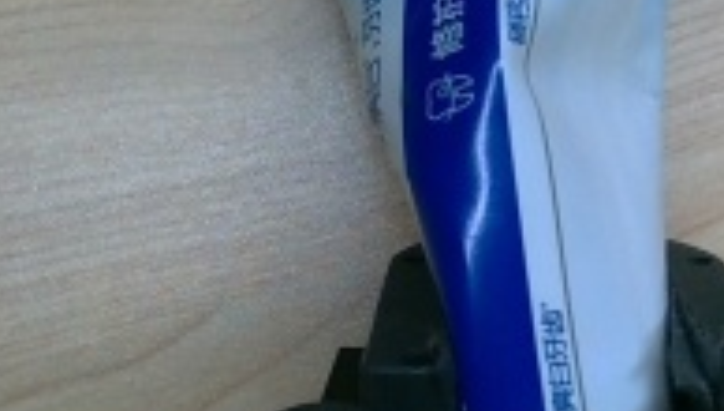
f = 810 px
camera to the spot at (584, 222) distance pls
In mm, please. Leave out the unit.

76

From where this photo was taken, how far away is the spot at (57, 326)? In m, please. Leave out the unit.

0.116

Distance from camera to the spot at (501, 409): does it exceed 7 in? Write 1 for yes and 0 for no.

0

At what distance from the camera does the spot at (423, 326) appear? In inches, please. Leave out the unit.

3.2

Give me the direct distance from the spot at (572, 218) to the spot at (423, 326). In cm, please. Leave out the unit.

1.8

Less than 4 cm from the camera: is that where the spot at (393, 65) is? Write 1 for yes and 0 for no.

0

